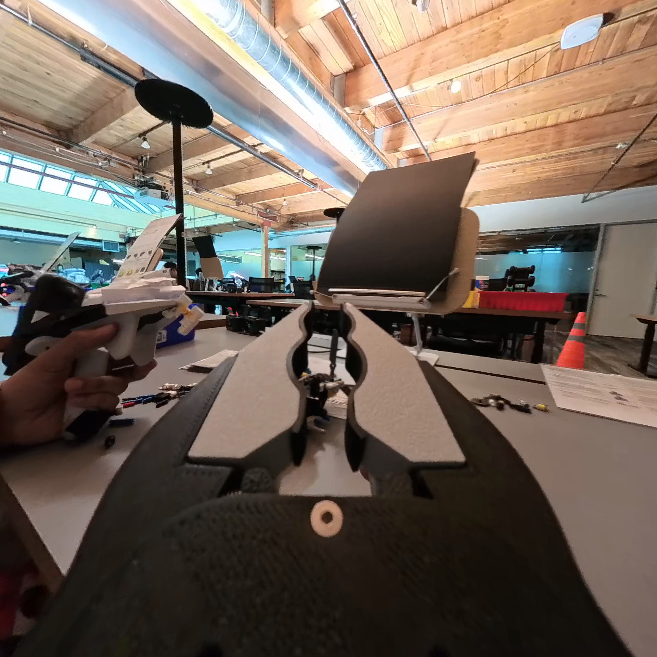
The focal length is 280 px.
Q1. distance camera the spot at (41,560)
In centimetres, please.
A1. Approximately 16.3 cm.

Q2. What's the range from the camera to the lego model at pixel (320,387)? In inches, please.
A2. Looks like 12.4 in.

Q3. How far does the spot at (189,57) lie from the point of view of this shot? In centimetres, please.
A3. Its depth is about 220.4 cm.

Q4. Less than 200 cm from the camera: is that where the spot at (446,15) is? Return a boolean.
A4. False

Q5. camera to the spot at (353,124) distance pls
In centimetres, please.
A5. Maybe 323.1 cm.

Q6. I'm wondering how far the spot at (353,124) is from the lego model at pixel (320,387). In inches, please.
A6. roughly 150.5 in

